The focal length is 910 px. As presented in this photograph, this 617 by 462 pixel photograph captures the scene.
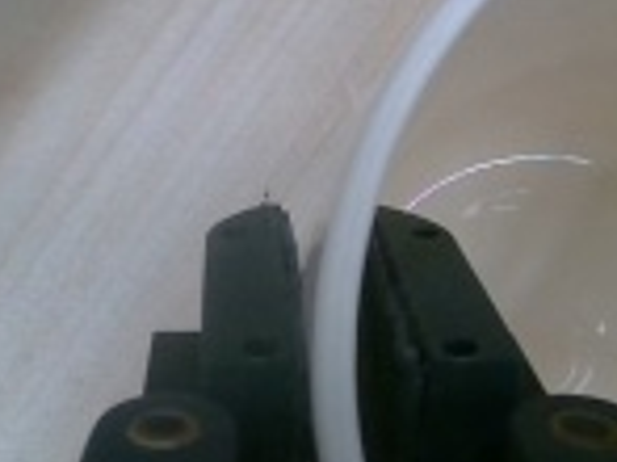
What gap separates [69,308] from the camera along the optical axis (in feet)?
0.507

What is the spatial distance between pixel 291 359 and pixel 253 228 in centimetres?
3.0

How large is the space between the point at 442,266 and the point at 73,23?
10.4 cm

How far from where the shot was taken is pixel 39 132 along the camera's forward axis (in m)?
0.162

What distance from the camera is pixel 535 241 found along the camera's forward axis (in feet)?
0.548

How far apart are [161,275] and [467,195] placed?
2.24 inches

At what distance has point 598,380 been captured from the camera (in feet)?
0.537

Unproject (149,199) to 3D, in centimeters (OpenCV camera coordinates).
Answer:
(-2.9, -0.6, 16.1)

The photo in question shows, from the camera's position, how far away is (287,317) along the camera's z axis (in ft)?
0.282

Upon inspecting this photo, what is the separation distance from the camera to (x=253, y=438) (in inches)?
3.12

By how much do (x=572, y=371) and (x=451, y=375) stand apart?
9.4cm

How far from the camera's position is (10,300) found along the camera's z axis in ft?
0.504

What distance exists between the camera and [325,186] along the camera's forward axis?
0.165 metres

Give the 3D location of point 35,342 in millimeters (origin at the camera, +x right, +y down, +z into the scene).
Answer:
(-47, 19, 152)

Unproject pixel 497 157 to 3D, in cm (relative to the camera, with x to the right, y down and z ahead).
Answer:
(3.4, -1.3, 16.7)

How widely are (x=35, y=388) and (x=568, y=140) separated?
0.102 m

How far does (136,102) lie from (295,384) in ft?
0.320

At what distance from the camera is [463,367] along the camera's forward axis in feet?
0.253
